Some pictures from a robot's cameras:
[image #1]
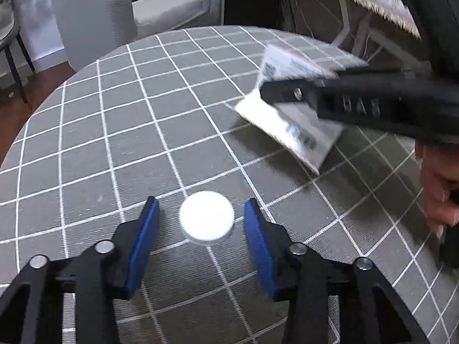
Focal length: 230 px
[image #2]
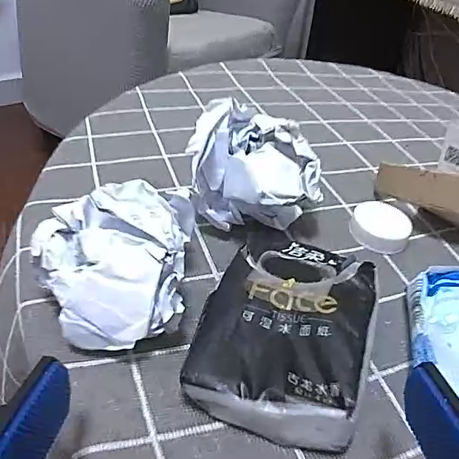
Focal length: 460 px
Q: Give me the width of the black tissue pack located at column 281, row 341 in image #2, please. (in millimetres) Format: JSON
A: {"estimate_mm": 57}
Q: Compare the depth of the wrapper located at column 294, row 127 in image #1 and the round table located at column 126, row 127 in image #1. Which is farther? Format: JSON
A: {"estimate": "round table"}
